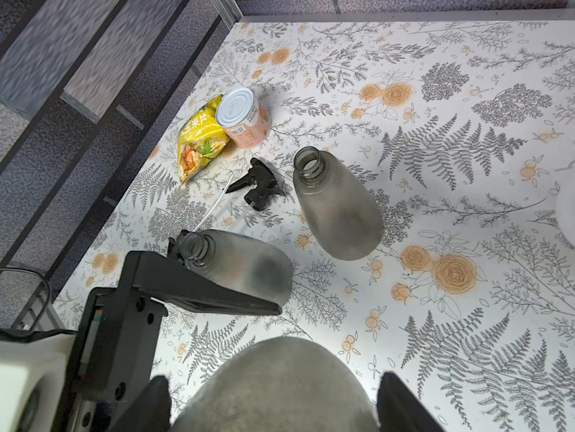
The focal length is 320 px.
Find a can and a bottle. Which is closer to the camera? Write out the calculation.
Can: pixel (242, 115), depth ≈ 51.0 cm
Bottle: pixel (341, 209), depth ≈ 31.8 cm
Depths: 31.8 < 51.0
Closer: bottle
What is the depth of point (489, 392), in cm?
28.6
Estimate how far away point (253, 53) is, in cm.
66.9
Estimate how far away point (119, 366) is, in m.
0.15
